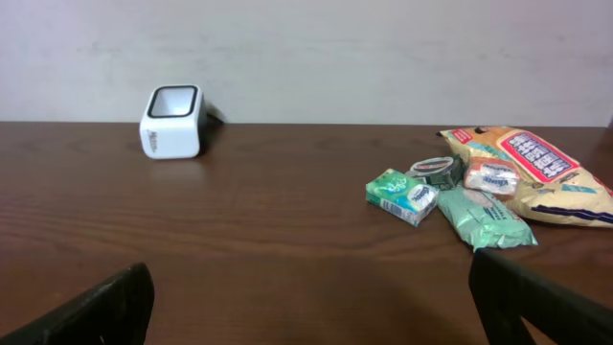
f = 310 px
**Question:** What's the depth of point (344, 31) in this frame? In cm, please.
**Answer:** About 50.9 cm

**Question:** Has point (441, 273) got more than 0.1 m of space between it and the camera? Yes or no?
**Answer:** Yes

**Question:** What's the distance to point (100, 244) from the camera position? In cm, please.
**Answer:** About 33.7 cm

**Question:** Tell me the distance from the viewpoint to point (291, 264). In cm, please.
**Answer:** About 31.3 cm

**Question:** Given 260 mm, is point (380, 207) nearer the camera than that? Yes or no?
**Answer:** No

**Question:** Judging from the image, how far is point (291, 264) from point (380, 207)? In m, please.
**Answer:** About 0.139 m

